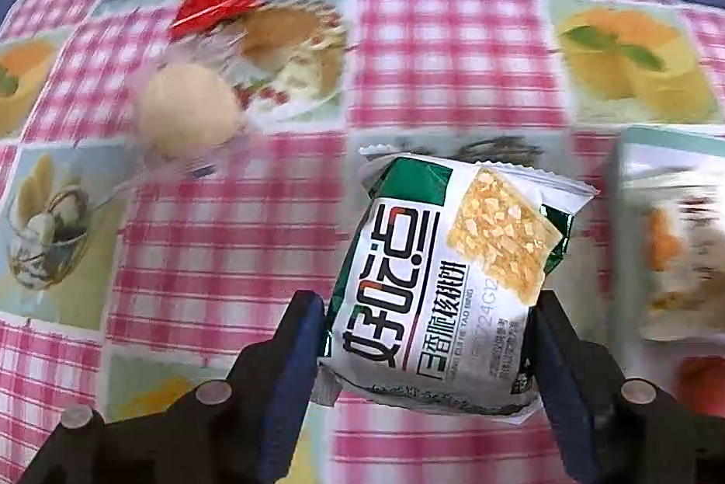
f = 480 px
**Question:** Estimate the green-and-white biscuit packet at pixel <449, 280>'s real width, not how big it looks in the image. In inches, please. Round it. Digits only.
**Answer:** 2

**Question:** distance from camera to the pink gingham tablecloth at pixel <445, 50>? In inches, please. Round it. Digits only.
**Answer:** 11

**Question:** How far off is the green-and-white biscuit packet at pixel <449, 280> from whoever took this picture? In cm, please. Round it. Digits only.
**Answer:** 11

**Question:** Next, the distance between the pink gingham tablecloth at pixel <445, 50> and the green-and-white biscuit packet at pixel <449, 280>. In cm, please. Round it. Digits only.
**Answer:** 21

